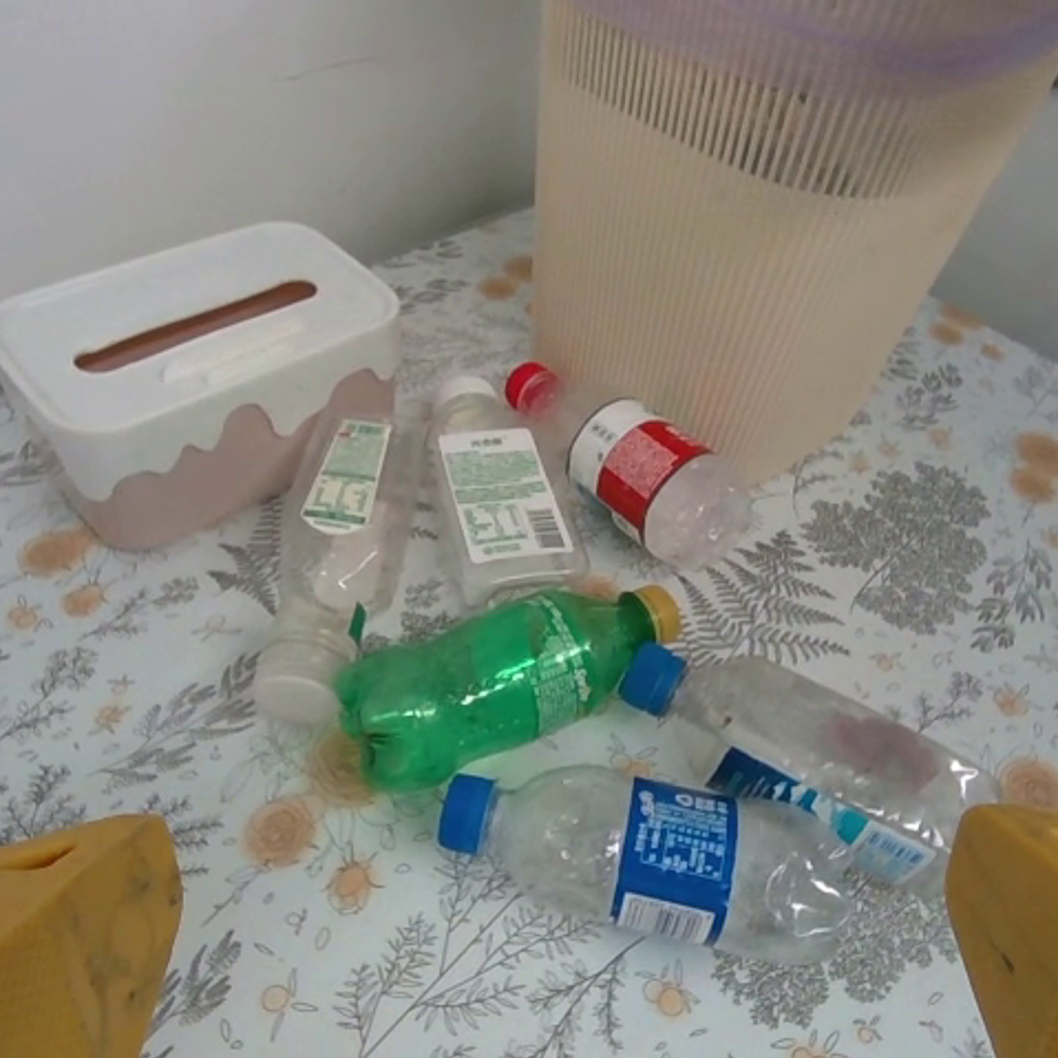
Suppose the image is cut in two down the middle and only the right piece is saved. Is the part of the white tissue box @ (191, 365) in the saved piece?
no

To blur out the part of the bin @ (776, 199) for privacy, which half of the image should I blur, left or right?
right

